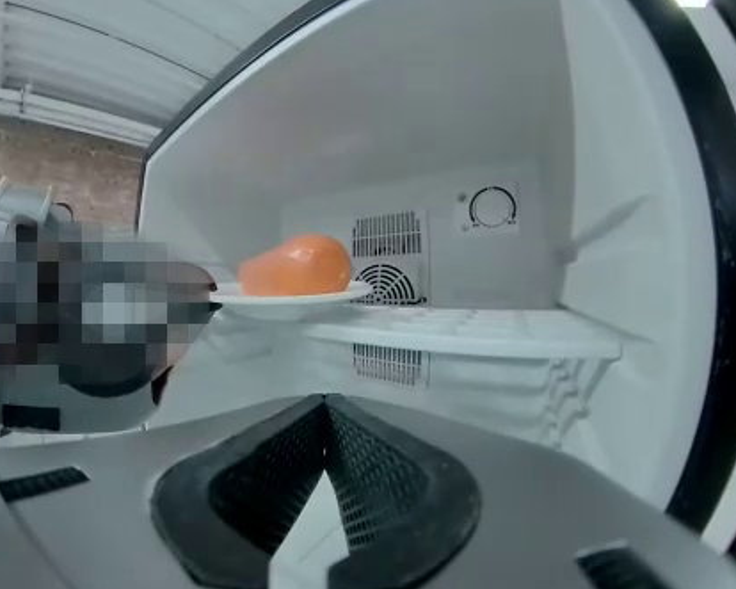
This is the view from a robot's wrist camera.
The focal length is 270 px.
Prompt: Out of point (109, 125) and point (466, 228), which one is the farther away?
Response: Point (109, 125)

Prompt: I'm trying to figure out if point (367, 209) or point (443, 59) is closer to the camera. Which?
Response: Point (443, 59)

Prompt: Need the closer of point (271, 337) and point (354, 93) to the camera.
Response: Point (354, 93)

